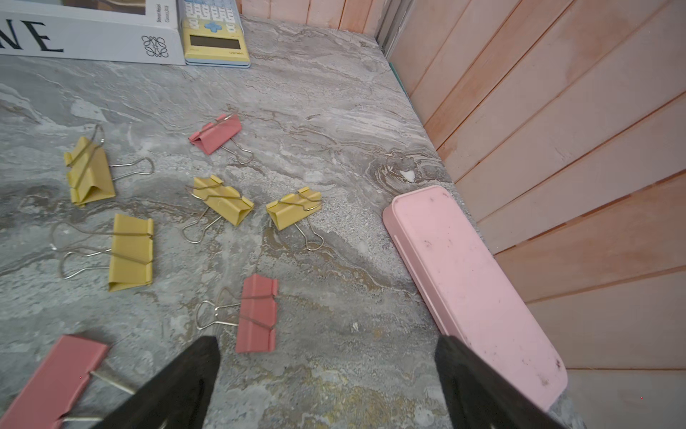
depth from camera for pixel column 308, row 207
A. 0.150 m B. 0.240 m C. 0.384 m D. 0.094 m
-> B. 0.240 m
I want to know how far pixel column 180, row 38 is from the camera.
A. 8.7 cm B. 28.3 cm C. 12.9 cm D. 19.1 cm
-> B. 28.3 cm
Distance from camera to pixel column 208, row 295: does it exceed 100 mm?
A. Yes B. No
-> A. Yes
